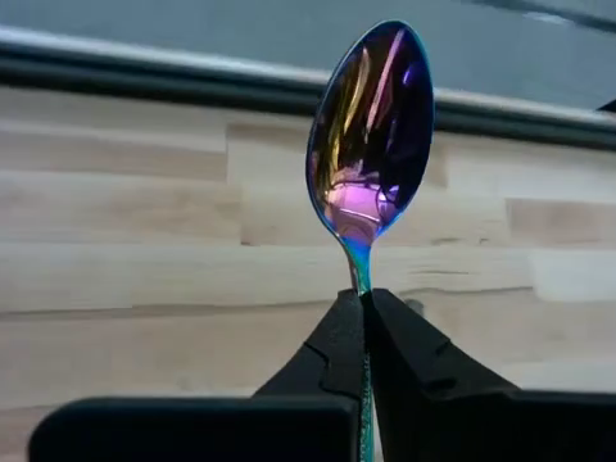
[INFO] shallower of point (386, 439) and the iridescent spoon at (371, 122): point (386, 439)
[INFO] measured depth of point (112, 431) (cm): 3.6
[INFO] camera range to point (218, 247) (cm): 27.1
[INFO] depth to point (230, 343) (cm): 25.7
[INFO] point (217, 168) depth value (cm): 28.4
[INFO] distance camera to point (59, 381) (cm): 22.9
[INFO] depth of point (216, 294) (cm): 26.3
